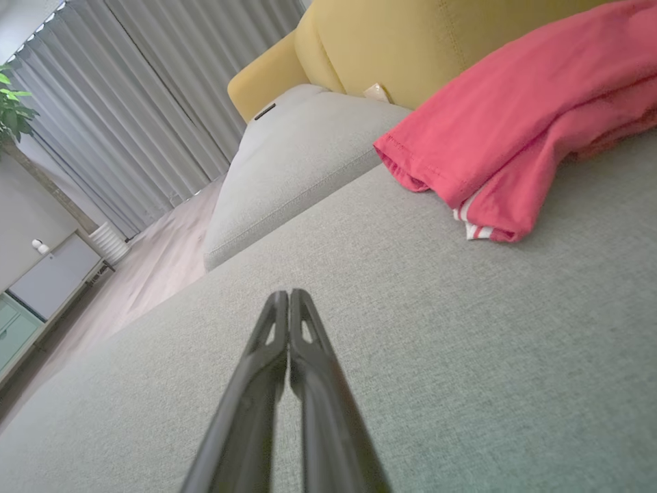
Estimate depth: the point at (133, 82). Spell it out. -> Three hundred twenty-eight centimetres
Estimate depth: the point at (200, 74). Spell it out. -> Three hundred thirty-six centimetres
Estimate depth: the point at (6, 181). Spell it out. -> Two hundred sixty-six centimetres
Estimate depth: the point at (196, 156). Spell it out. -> Three hundred sixty-eight centimetres
